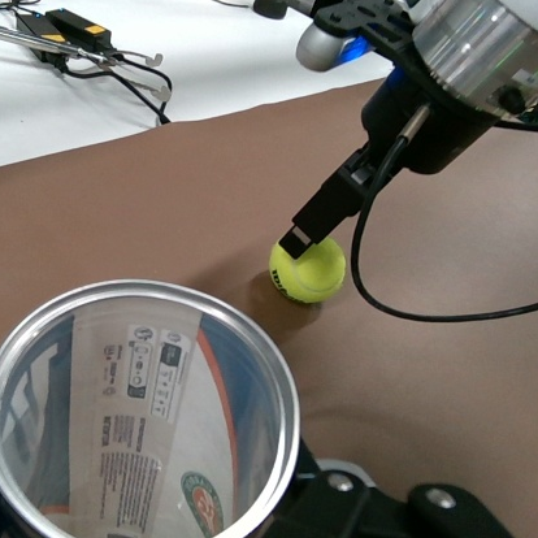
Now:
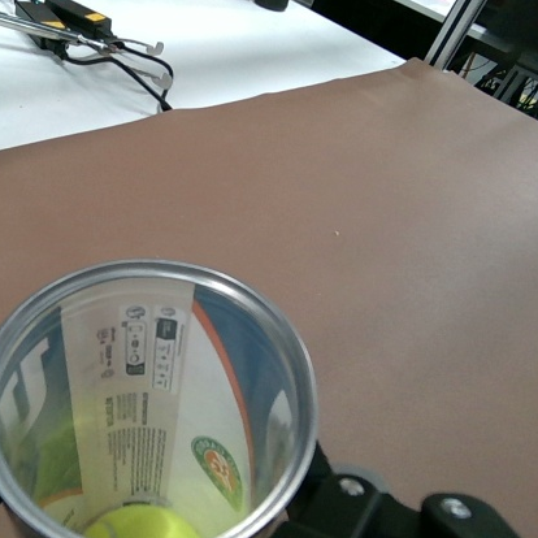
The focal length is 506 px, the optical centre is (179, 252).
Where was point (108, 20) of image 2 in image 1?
[108, 32]
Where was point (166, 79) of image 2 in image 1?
[165, 92]
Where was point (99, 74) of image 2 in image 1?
[99, 87]
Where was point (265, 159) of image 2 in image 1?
[262, 171]
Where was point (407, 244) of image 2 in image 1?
[401, 256]
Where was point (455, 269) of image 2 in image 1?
[448, 281]
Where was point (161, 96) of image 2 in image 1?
[160, 109]
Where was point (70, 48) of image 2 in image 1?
[70, 61]
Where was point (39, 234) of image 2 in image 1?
[40, 251]
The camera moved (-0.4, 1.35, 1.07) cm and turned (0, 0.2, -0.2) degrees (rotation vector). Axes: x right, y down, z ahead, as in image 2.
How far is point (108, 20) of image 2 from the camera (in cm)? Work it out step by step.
Match in image 1: (108, 32)
Lens distortion: small
Without the rotation = (108, 32) rotated by (0, -0.2, 0.2) degrees = (107, 32)
Disparity in y = 32 − 20 = 12 px
Pixels from centre = 32 − 252 = -220 px
Depth = (focal length × move down − pixels from centre × move ahead) ÷ disparity = (506 × 1.35 − (-220) × 1.07) ÷ 12 = (683.1 − (-235.4)) ÷ 12 = 918.5 ÷ 12 = 76.5 cm
